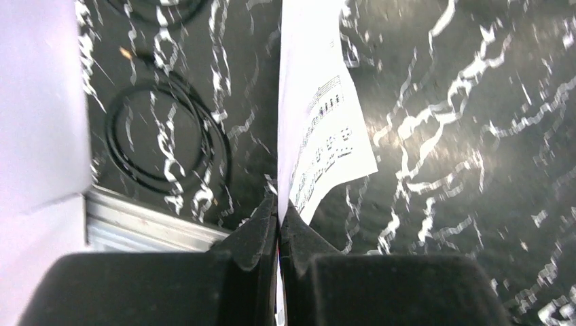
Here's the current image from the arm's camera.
Quick one: depth of the spot at pixel (x=34, y=28)? Answer in a sentence.
Answer: Its depth is about 10.8 inches.
what is distance of the spot at pixel (x=478, y=261) to the camera
Answer in a sentence.
Answer: I'd say 12.6 inches.
Is the spot at pixel (x=227, y=18) at less than 6 inches from the camera? True or false?
Answer: false
